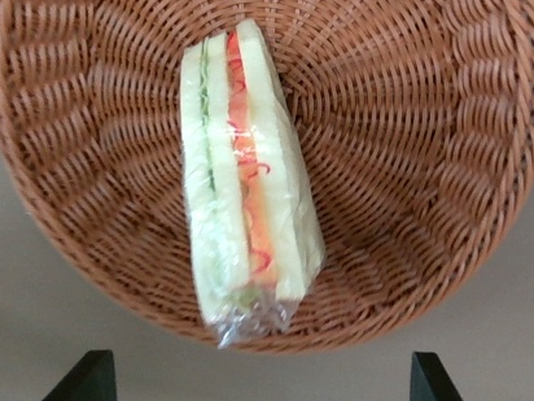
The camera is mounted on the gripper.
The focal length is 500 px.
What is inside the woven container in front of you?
A plastic-wrapped sandwich is in the woven container.
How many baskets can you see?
I can see one basket.
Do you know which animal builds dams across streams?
The beaver.
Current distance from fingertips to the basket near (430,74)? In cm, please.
approx. 19.1 cm
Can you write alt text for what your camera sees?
A sandwich in clear plastic wrap lies in a round brown wicker basket on a grey surface.
